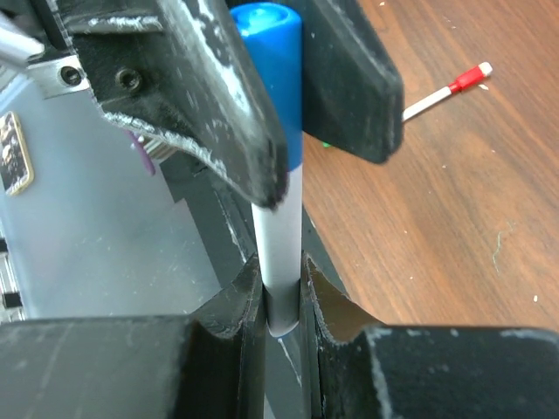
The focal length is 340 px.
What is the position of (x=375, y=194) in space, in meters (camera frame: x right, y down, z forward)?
(0.099, -0.023, 0.384)

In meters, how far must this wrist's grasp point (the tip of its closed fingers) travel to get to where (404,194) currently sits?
0.26

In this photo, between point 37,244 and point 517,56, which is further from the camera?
point 37,244

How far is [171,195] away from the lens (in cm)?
48.8

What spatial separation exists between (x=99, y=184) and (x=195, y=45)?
57.6 centimetres

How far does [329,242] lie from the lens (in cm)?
40.1

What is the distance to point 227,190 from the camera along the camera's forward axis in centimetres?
45.3

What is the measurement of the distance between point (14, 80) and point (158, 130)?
2.596 feet

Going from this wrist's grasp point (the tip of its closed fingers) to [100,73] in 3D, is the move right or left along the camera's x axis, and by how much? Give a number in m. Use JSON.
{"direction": "left", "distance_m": 0.048}

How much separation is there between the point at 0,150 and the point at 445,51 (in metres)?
0.76

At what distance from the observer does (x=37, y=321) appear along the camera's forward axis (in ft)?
0.11

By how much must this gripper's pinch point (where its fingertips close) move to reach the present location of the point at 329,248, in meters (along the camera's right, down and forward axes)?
(0.052, 0.021, 0.252)

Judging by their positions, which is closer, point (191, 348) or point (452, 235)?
point (191, 348)

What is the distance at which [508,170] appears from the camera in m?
0.33

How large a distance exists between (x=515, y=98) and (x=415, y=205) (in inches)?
5.55

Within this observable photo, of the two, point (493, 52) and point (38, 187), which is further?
point (38, 187)

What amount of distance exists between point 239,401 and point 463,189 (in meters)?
0.35

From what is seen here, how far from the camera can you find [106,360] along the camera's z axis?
3.2 centimetres

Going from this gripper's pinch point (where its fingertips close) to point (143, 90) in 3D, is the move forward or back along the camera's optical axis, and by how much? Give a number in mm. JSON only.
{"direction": "back", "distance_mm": 57}

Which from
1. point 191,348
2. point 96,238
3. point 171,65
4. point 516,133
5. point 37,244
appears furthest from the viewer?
point 37,244

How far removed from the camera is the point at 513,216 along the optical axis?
0.33 m

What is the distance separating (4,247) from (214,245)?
1.524ft

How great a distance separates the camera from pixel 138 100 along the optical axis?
92 millimetres

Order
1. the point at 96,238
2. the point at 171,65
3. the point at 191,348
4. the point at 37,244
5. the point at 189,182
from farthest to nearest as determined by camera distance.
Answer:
the point at 37,244
the point at 96,238
the point at 189,182
the point at 171,65
the point at 191,348

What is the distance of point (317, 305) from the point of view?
3.38 inches

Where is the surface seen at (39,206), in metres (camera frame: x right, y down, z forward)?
(-0.437, -0.015, 0.602)

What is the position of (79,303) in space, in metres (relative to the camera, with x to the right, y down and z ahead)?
(-0.336, 0.143, 0.550)
